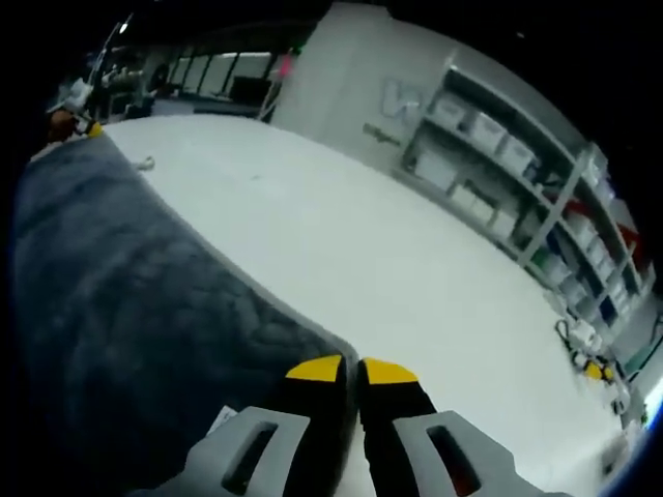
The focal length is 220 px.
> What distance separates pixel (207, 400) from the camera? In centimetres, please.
Approx. 7.0 centimetres
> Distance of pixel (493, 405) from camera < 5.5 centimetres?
No
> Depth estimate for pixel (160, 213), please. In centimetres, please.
Approx. 14.2 centimetres
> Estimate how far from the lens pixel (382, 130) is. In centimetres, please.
Approx. 232.5 centimetres
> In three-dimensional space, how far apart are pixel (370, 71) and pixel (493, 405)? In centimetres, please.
Approx. 306.3 centimetres
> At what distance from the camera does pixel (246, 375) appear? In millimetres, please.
Approx. 91 millimetres
